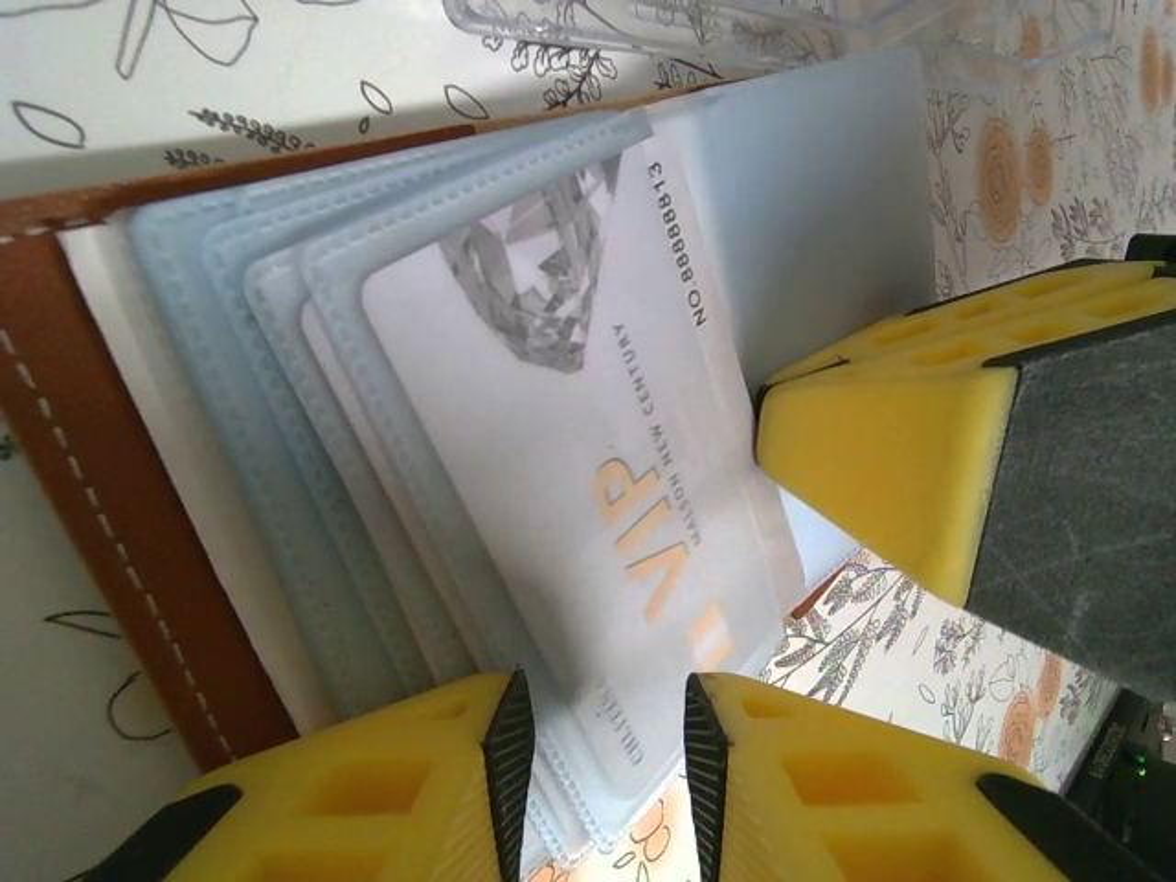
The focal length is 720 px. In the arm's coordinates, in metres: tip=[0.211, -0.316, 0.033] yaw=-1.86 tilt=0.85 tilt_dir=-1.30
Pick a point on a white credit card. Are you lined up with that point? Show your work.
White credit card: pixel (557, 344)
Where the gripper would land if lowered straight down: (575, 691)
Gap right in the picture ≈ -0.004 m
Gap up in the picture ≈ 0.047 m
Picture right, in the arm's axes = (cos(yaw), sin(yaw)) = (cos(-1.86), sin(-1.86)) = (-0.285, -0.958)
Picture up, in the arm's axes = (-sin(yaw), cos(yaw)) = (0.958, -0.285)
Move = gap right × picture right + gap up × picture up = -0.004 × (-0.285, -0.958) + 0.047 × (0.958, -0.285) = (0.046, -0.010) m
Goal = tip + move = (0.211, -0.316) + (0.046, -0.010) = (0.257, -0.326) m
Distance to move = √(0.046² + (-0.010)²) = 0.047 m
Lined up (within 0.02 m)? 0.047 ≥ 0.02, so no
